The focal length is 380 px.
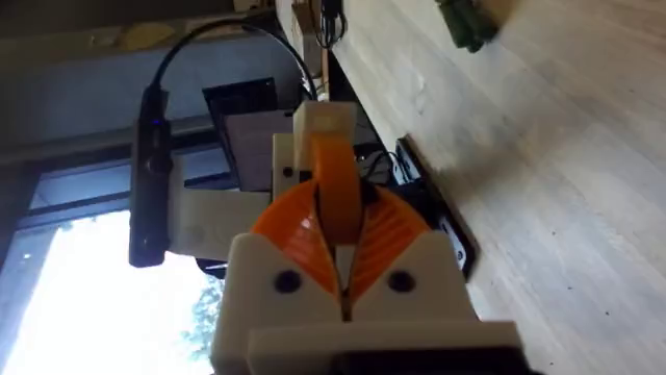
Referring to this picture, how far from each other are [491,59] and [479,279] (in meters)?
0.216

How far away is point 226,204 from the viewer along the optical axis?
32.9 centimetres

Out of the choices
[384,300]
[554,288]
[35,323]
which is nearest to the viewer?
[384,300]

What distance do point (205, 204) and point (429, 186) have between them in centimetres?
25.9

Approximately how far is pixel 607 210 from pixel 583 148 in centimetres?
4.0

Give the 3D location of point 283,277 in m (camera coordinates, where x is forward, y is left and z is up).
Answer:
(0.137, 0.019, -0.035)

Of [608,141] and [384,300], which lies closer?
[384,300]

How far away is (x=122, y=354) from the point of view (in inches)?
106.87

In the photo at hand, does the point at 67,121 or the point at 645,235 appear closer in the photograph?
the point at 645,235

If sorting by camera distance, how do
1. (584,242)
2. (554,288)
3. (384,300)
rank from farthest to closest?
(554,288) → (584,242) → (384,300)

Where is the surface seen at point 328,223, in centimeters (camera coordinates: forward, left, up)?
(17.9, 0.4, -2.0)

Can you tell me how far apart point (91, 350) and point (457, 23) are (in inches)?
129.60

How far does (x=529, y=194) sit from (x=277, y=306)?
237 mm

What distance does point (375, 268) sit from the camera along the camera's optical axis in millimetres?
147

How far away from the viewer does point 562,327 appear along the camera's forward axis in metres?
0.281

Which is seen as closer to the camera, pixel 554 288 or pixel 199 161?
pixel 554 288

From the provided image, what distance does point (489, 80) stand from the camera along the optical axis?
31.3cm

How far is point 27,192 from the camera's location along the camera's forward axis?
3109mm

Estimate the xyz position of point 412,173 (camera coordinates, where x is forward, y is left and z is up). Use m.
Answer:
(0.492, -0.097, 0.011)

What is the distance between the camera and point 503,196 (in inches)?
12.72

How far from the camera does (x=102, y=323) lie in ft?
9.201

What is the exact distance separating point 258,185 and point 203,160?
2.039 m

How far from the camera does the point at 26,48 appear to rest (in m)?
2.764
